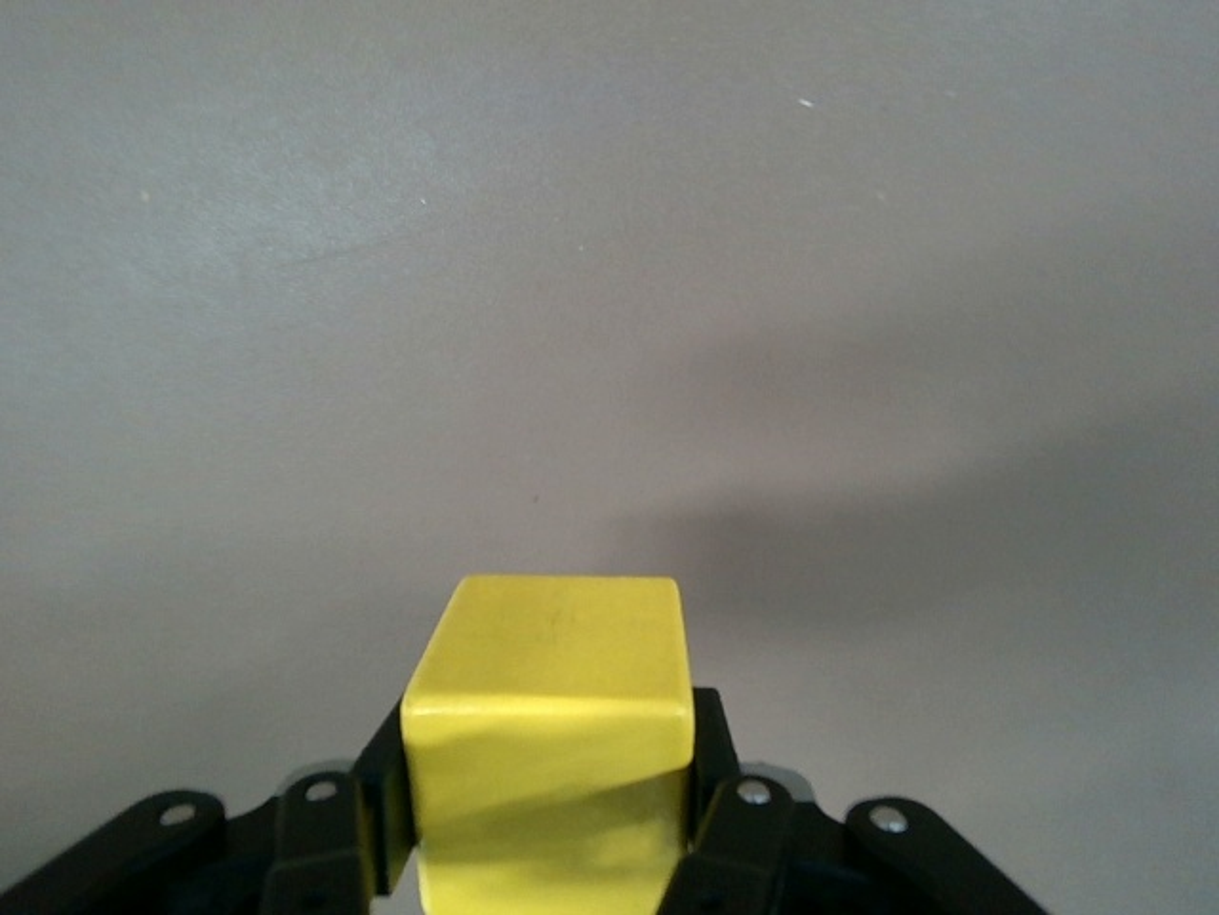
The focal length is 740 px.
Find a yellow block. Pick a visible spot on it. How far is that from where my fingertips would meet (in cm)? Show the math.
Where the fingertips would meet: at (565, 729), depth ≈ 16.4 cm
Yellow block: at (547, 706), depth ≈ 12.4 cm
Forward = object depth - fingertip depth = 12.4 - 16.4 = -4.0 cm
Right of the fingertips ≈ 0.0 cm
Down from the fingertips ≈ -1.8 cm
Straight-line distance = √(forward² + right² + down²) = √((-4.0)² + 0.0² + (-1.8)²) = 4.4 cm
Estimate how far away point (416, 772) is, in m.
0.126
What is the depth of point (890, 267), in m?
0.231
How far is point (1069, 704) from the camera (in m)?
0.264
